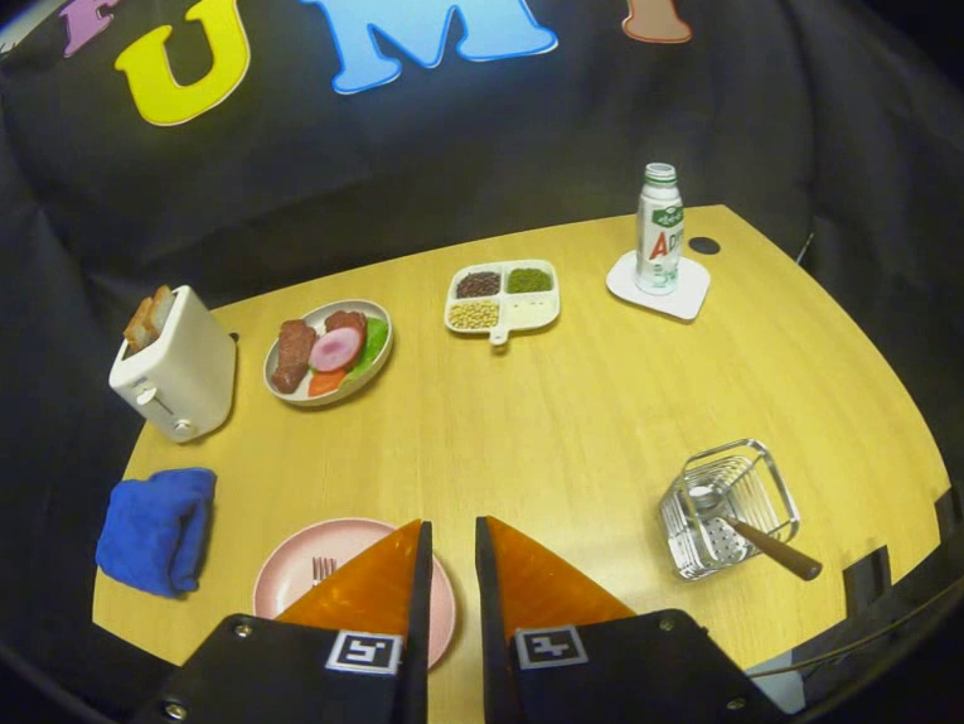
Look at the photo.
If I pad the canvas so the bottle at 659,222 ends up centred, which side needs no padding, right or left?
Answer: left
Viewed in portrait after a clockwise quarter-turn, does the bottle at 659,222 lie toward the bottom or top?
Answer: bottom
